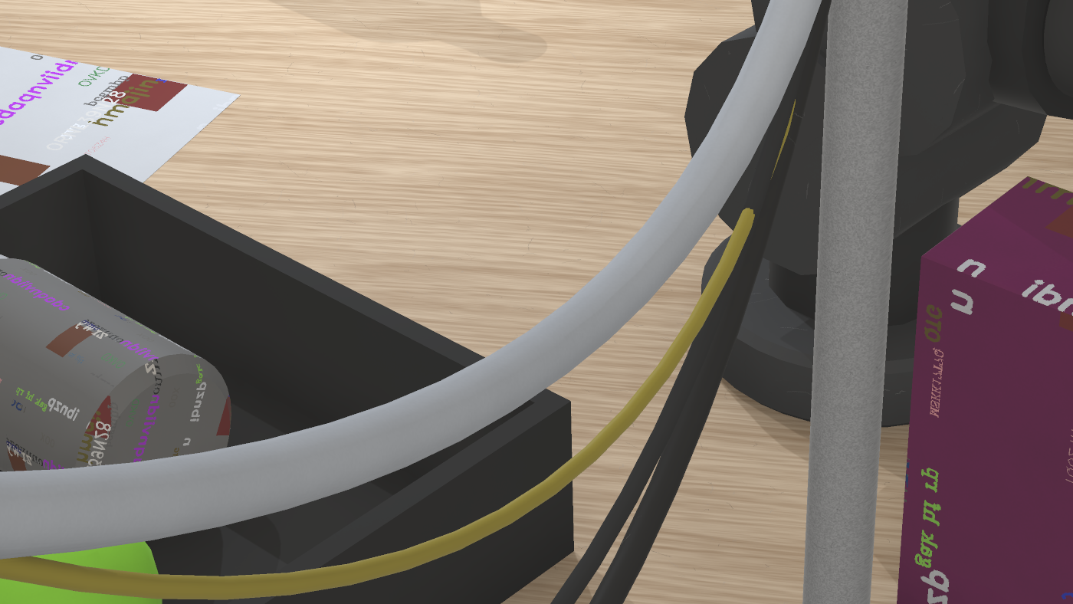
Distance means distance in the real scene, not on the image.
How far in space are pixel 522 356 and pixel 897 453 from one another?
0.569m

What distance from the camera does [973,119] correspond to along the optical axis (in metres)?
1.006

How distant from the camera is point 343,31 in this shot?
55.30 inches

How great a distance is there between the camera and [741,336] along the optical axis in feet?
3.549

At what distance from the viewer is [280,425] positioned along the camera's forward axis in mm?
1085

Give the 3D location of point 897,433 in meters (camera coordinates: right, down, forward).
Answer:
(0.156, 0.057, 1.074)

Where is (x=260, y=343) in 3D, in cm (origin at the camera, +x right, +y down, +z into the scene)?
(-12.1, 1.8, 109.1)

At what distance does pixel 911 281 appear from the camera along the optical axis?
3.514 ft

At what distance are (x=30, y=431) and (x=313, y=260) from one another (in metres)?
0.243

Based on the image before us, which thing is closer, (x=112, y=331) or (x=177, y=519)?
(x=177, y=519)

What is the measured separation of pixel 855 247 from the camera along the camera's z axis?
732mm

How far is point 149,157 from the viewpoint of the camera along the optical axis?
1290 millimetres

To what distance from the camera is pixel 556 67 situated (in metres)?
1.363

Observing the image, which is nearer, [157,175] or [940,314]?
[940,314]

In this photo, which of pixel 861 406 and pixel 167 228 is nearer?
pixel 861 406

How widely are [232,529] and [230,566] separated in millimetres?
24

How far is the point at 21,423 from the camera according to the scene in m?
0.994

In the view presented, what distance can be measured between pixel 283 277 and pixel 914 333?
0.894ft

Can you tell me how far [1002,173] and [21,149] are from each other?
0.507 m

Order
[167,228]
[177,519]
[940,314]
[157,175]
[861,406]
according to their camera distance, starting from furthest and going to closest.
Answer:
[157,175] > [167,228] > [940,314] > [861,406] > [177,519]

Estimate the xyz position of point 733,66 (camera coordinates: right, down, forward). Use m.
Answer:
(0.082, -0.098, 1.030)

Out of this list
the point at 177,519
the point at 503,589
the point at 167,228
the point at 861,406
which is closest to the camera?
the point at 177,519

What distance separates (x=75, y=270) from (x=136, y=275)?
3.3 cm
